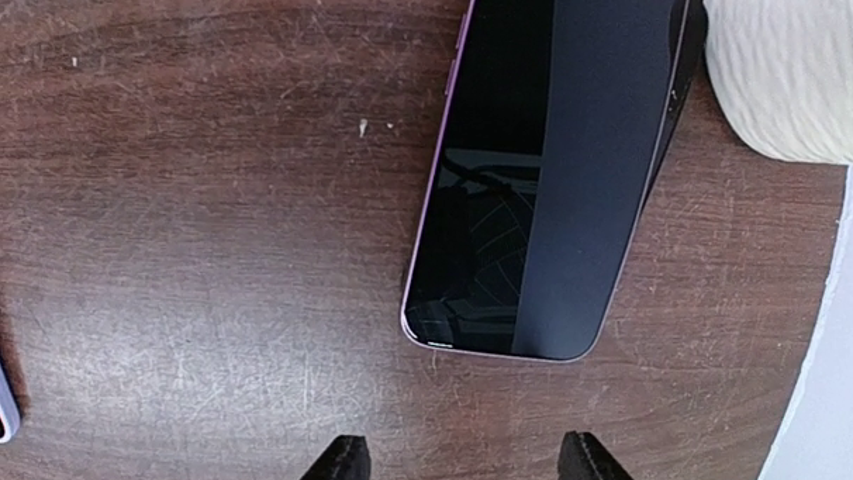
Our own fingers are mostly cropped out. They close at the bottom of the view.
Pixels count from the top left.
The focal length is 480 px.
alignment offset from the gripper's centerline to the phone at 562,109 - 0.031 meters to the right and 0.057 meters up
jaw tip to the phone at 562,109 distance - 0.103 meters
